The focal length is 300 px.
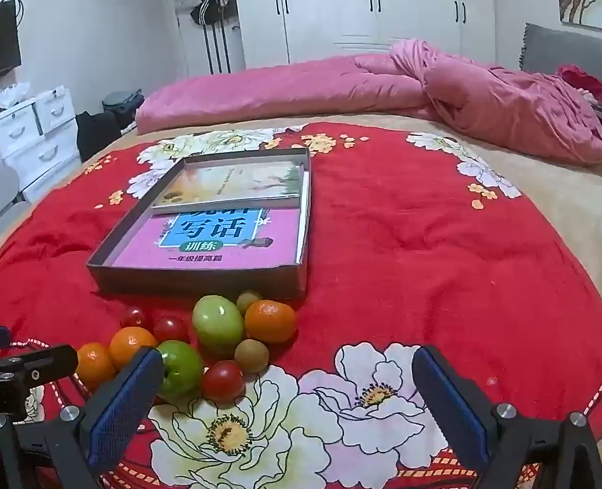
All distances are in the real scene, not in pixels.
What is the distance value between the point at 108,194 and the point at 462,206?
55.3 cm

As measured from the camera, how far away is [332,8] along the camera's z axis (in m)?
2.009

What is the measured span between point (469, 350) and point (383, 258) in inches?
4.85

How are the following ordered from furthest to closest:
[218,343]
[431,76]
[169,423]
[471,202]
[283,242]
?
[431,76]
[471,202]
[283,242]
[218,343]
[169,423]

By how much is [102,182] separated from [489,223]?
662mm

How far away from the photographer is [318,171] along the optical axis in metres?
0.450

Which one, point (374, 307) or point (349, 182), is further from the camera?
point (349, 182)

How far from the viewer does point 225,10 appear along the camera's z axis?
8.074 feet

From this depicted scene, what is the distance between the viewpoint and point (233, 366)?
0.190m

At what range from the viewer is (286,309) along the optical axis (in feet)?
0.706

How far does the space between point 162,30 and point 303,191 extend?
350.8 cm

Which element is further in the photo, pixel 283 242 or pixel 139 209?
pixel 139 209

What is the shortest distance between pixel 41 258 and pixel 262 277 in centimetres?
38.0

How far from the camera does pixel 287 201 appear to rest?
0.371 meters

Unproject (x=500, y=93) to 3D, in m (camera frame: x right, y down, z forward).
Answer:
(0.454, -0.349, 0.503)

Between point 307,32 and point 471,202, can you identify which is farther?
point 307,32

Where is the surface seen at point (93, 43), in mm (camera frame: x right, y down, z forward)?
(-1621, -1651, 1536)

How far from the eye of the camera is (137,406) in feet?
0.248

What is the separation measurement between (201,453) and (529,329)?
0.268 m

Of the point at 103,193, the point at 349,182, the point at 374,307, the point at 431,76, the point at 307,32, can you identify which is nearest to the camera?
the point at 374,307

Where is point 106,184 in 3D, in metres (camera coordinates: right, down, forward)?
(-0.375, -0.122, 0.485)

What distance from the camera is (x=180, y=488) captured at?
0.438 feet

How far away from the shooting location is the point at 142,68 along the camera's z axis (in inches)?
89.57
